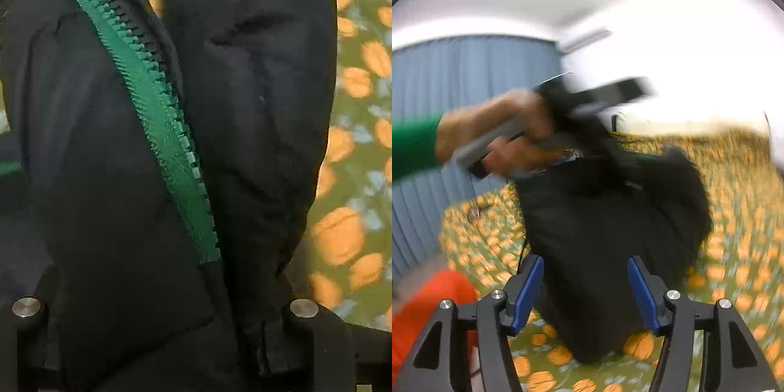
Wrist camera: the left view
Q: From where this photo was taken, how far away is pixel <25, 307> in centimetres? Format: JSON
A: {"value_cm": 7.7}
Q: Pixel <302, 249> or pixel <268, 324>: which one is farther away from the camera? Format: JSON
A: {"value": "pixel <302, 249>"}
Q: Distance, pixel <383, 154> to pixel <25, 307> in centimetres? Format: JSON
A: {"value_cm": 34.7}
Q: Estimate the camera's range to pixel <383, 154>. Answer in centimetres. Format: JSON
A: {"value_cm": 33.8}
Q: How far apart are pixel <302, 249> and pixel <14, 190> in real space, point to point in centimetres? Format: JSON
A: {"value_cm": 24.0}
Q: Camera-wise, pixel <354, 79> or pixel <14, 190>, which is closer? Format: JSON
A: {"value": "pixel <14, 190>"}
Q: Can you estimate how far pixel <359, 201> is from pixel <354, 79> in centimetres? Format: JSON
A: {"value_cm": 12.5}
